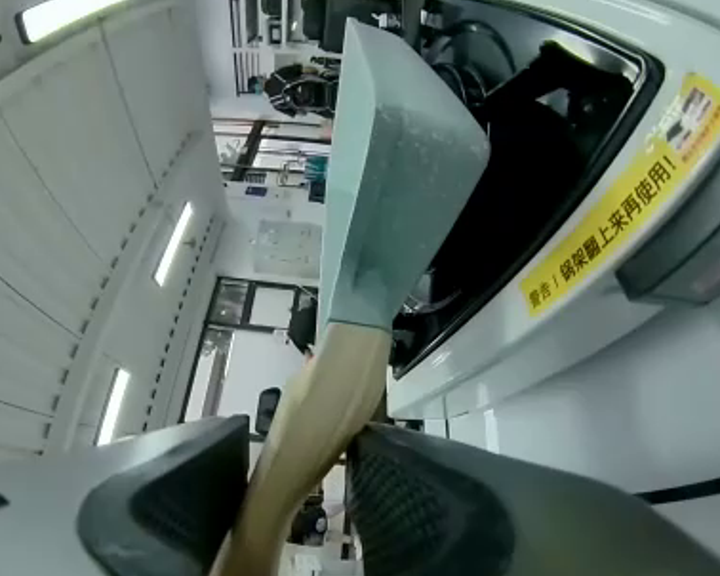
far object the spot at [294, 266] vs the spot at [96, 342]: The spot at [294, 266].
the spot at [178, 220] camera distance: 9.5 ft.
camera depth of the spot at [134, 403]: 8.8 ft.
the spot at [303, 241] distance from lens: 15.5 ft.
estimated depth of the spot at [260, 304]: 14.6 ft.
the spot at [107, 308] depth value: 6.5 ft.
